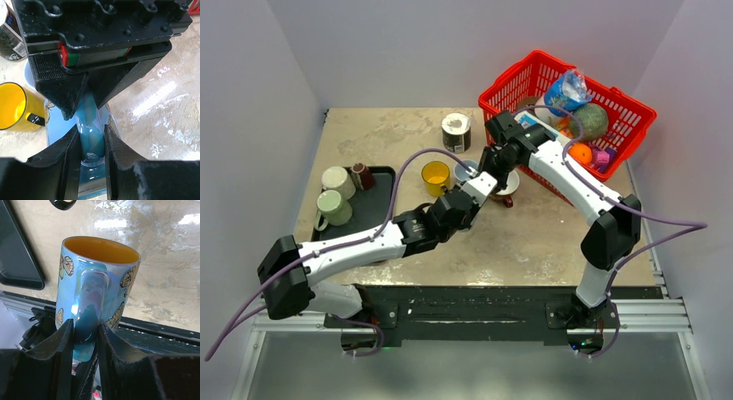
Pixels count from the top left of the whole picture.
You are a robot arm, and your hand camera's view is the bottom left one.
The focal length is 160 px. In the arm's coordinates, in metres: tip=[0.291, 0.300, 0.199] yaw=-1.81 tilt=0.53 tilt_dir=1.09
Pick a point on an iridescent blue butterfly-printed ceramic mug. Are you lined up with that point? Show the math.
Iridescent blue butterfly-printed ceramic mug: at (117, 296)
Where the gripper would land: (142, 244)
Offset right in the image ~ 0.016 m (measured in the arm's xy plane; from this camera angle, the point appears left of the landing spot)
Offset up in the image ~ 0.014 m (measured in the arm's xy plane; from this camera angle, the point appears below the landing spot)
Image right, in the arm's axes = (cos(yaw), sin(yaw)) = (cos(-1.81), sin(-1.81)) = (-0.237, -0.972)
Image up, in the arm's axes = (-sin(yaw), cos(yaw)) = (0.972, -0.237)
Move = offset right * image right + offset up * image up = 0.016 * (-0.237, -0.972) + 0.014 * (0.972, -0.237) = (0.010, -0.019) m
New position = tip + move = (0.291, 0.300) + (0.010, -0.019) = (0.301, 0.281) m
Length of the move = sqrt(0.010**2 + (-0.019)**2) = 0.021 m
Lined up (within 0.02 m)? 0.021 >= 0.02, so no
